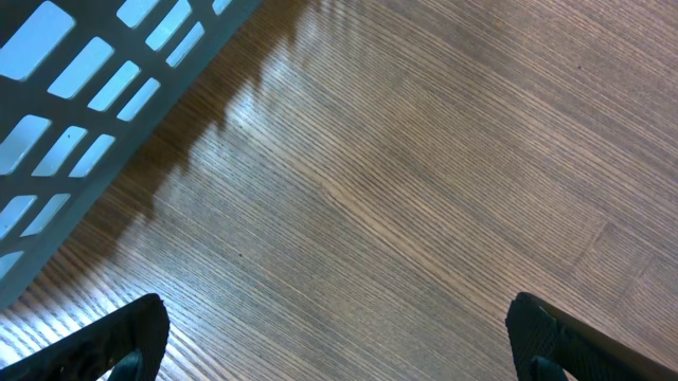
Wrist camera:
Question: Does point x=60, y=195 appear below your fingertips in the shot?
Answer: no

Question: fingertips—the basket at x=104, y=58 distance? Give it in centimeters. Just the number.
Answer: 13

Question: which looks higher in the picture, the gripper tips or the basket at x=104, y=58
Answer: the basket at x=104, y=58

